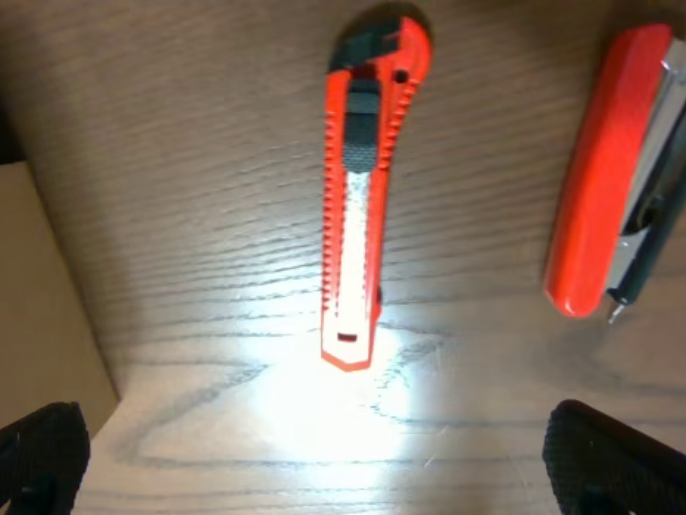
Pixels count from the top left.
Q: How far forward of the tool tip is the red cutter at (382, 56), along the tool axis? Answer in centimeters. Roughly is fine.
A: That'd be 12 cm.
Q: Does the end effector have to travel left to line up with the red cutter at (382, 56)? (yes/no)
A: no
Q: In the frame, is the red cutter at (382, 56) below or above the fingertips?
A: The red cutter at (382, 56) appears above the fingertips in the frame.
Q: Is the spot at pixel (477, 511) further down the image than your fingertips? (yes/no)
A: Yes.
